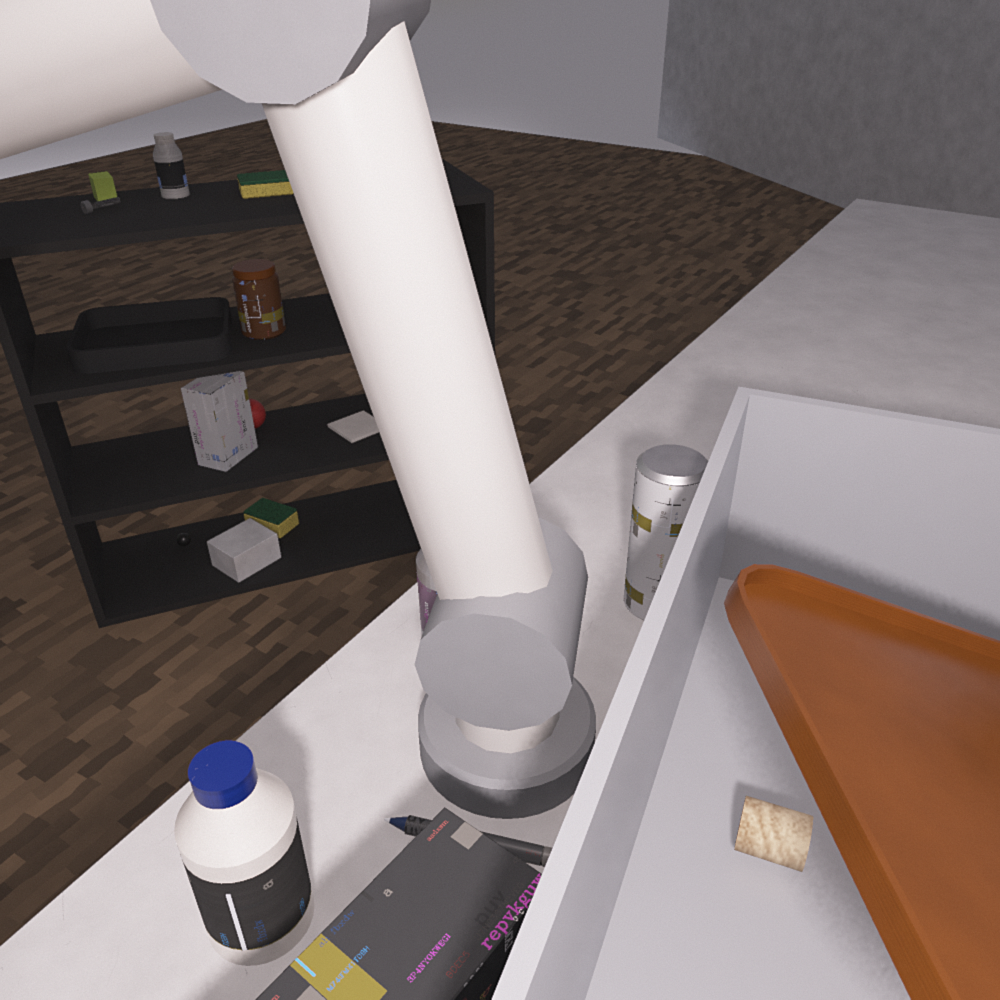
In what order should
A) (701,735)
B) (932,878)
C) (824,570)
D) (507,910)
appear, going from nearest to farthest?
(932,878)
(507,910)
(701,735)
(824,570)

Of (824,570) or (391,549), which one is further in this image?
(391,549)

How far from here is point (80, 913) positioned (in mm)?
485

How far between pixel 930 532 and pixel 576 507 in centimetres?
30.0

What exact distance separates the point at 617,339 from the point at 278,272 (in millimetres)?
1312

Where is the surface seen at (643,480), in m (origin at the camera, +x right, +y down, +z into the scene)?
(0.101, -0.014, 0.618)

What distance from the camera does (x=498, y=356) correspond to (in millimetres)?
2569

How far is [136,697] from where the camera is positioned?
4.776 feet

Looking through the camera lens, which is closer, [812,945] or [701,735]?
[812,945]

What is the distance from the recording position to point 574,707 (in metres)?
0.562

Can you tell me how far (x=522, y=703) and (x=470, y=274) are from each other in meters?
0.232

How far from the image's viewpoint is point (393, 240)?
37.0cm

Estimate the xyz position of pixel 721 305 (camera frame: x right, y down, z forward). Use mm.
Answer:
(728, -640, 2893)

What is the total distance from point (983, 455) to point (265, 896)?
0.518m

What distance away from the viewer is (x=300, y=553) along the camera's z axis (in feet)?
5.761

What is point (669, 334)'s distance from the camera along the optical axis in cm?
269.7

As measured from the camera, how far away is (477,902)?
39.2 cm
